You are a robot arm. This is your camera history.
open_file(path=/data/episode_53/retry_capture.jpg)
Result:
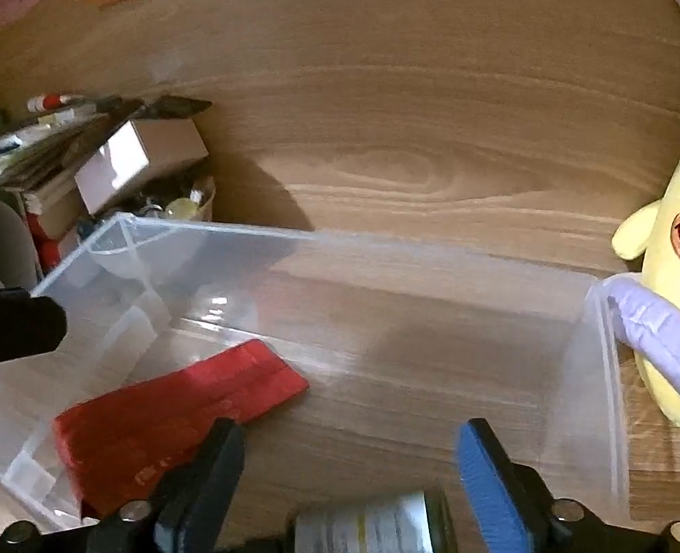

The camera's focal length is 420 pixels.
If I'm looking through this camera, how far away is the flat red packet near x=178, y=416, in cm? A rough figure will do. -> 18 centimeters
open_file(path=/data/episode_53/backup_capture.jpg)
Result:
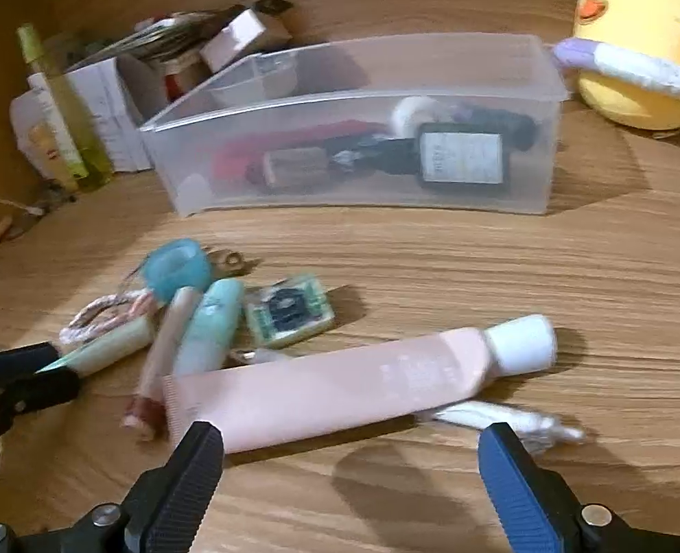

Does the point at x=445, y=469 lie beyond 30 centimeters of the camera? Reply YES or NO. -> NO
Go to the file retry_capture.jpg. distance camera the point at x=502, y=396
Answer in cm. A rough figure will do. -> 20 centimeters
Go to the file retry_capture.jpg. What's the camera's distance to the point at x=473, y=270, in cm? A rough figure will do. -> 17 centimeters
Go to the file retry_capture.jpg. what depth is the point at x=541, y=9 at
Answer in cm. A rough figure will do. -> 19 centimeters
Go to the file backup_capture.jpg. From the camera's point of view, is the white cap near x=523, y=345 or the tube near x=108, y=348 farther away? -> The tube
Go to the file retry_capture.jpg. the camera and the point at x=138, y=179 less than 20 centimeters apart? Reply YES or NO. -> NO
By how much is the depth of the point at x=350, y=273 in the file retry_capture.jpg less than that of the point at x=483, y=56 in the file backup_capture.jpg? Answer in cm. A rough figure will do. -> 11 centimeters
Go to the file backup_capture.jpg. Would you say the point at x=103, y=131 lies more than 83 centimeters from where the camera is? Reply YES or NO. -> NO
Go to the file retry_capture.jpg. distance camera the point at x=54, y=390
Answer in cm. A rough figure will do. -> 18 centimeters
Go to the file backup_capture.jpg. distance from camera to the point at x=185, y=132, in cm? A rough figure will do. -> 25 centimeters
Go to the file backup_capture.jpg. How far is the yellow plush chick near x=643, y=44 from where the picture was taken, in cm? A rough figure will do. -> 21 centimeters
